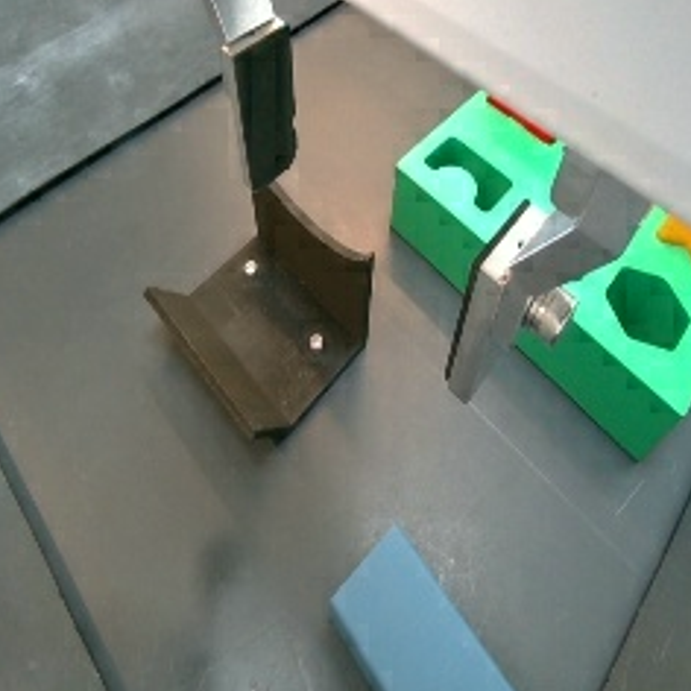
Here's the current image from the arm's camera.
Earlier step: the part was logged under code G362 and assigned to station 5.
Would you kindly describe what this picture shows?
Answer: A gripper's two metal fingers are above a grey surface with a dark bracket-like holder, a green block with shaped holes, and a blue block partly in view.
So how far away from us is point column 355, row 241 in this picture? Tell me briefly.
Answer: Somewhere near 39.0 cm.
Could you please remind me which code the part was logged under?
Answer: The part was logged under code G362.
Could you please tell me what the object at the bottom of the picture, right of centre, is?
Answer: It is a plain blue block with flat faces, partly cut off by the edge of the picture.
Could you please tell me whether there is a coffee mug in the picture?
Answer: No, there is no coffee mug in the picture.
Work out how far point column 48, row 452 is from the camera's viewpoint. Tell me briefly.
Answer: Around 30.2 cm.
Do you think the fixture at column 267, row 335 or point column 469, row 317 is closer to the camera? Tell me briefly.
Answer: Point column 469, row 317.
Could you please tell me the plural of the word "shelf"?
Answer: The plural of "shelf" is "shelves".
